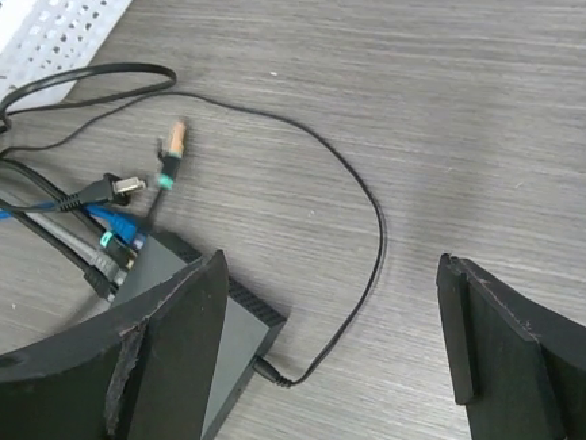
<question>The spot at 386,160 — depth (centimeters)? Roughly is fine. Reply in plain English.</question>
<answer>The spot at 386,160 lies at roughly 31 centimeters from the camera.</answer>
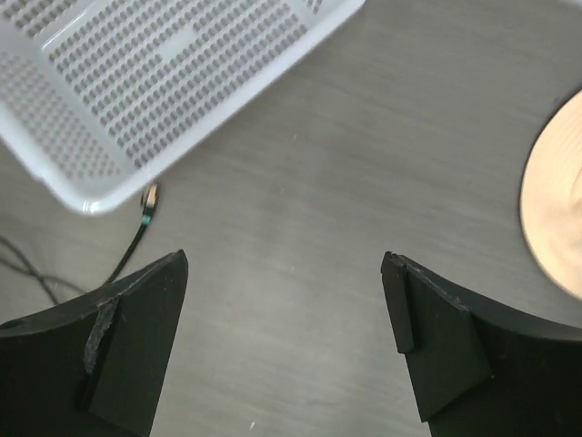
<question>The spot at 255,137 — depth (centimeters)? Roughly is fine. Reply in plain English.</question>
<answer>The spot at 255,137 lies at roughly 41 centimeters from the camera.</answer>
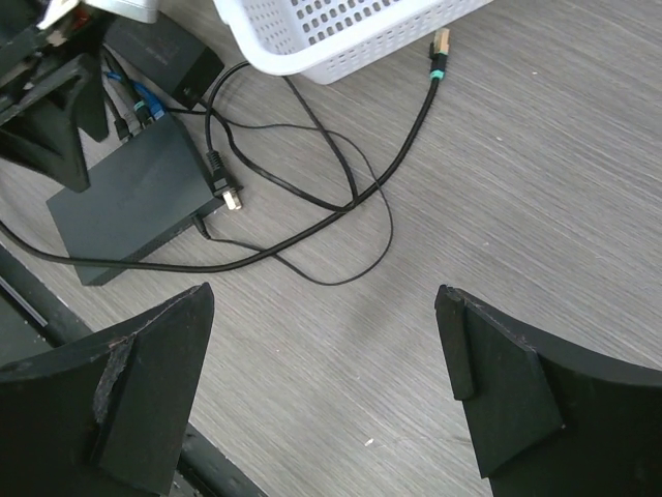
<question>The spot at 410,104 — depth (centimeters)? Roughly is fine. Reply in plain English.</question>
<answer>The spot at 410,104 lies at roughly 36 centimeters from the camera.</answer>
